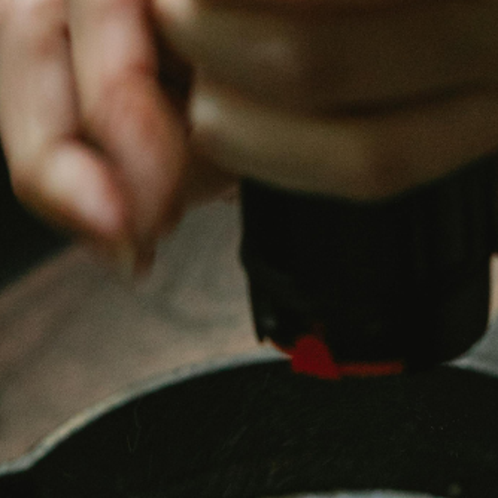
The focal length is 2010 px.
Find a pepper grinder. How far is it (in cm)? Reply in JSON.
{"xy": [370, 273], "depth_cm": 32.7}
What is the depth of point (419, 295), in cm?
33.1
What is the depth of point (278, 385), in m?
0.455
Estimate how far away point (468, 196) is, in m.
0.328
